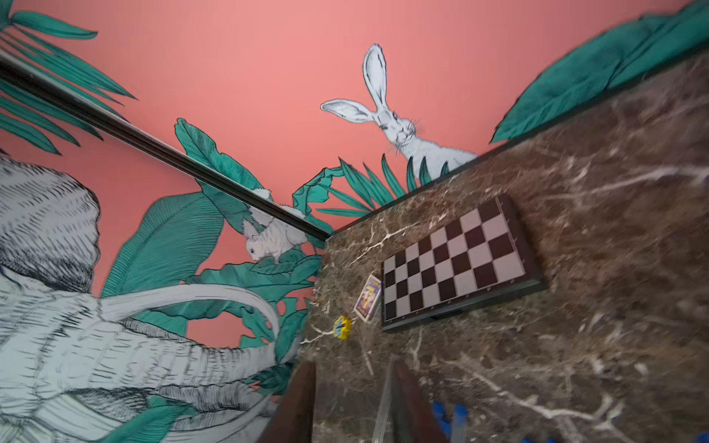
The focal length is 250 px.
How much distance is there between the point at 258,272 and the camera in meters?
0.81

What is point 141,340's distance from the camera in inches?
23.95

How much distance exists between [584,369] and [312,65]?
1.804 ft

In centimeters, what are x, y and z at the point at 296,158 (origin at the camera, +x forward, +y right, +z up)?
(66.1, -14.4, 17.1)

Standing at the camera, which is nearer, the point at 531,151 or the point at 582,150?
the point at 582,150

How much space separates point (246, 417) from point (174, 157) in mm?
733

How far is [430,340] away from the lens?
0.42 meters

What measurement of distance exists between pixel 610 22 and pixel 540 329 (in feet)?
1.19

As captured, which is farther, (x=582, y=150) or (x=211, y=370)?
(x=211, y=370)

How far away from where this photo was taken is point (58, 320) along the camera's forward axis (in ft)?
1.77

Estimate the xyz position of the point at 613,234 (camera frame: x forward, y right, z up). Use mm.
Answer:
(284, 302, -8)

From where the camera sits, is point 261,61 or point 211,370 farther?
point 211,370

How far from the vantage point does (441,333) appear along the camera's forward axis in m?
0.41

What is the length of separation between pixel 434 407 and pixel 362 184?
48.8cm

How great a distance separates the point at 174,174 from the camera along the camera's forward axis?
74.7 centimetres

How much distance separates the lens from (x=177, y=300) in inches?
26.39

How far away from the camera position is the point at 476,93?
0.42 meters

